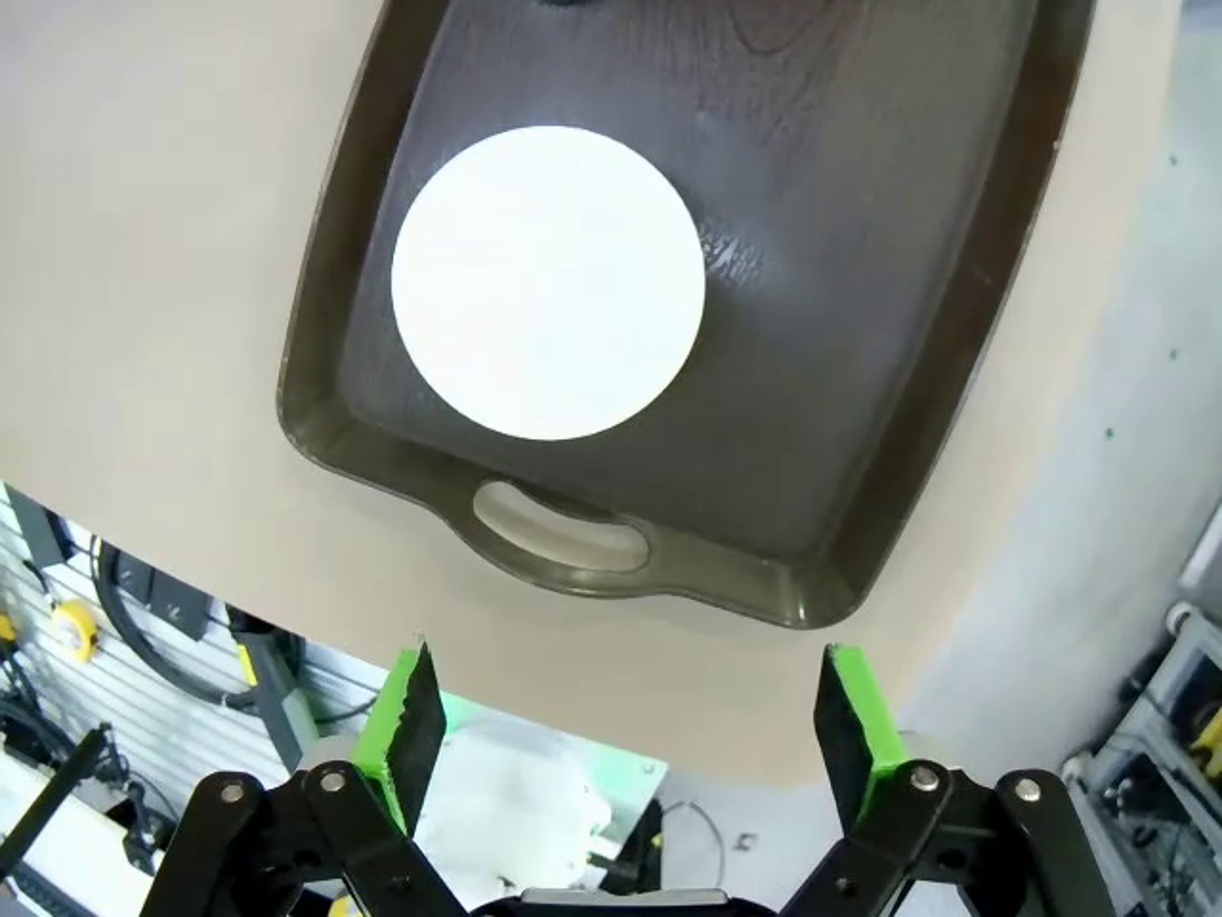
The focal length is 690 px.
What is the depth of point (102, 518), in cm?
35.6
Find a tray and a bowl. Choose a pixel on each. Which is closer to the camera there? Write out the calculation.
Tray: at (898, 287), depth ≈ 27.7 cm
Bowl: at (548, 281), depth ≈ 23.4 cm
Compare the depths: 23.4 < 27.7
Closer: bowl
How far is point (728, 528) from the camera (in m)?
0.324
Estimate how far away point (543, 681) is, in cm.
36.4
